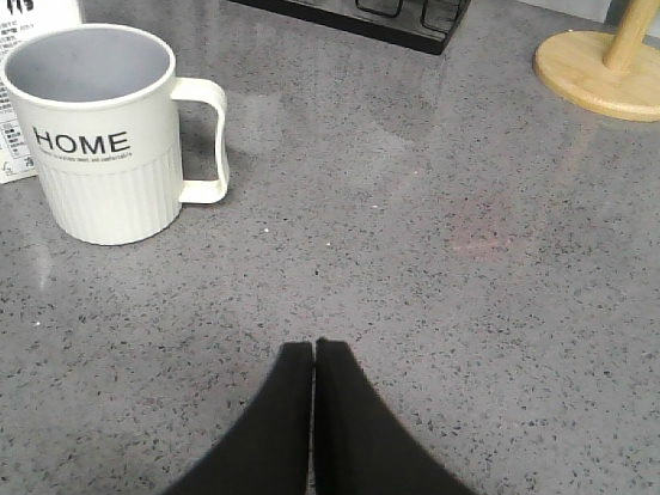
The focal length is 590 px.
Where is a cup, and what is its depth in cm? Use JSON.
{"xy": [96, 90], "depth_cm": 34.4}
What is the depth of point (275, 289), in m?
0.33
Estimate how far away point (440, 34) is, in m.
0.56
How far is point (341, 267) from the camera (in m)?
0.34
